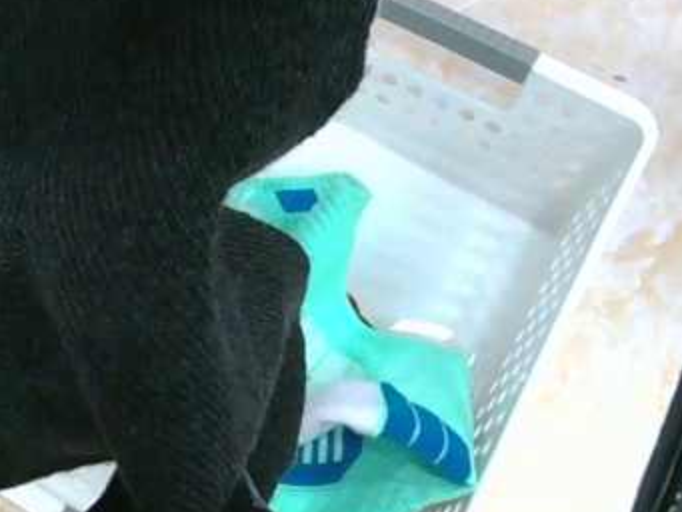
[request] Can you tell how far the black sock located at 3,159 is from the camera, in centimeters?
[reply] Its depth is about 9.4 cm.
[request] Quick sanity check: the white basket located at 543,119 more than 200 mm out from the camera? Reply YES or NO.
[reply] YES
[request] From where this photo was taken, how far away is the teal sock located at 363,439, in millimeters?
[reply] It's about 381 mm away.
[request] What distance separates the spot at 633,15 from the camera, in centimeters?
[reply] The camera is 56.5 cm from the spot at 633,15.
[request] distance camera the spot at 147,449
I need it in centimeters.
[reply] The camera is 9.2 cm from the spot at 147,449.
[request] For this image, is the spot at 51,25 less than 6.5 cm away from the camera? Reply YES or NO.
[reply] NO
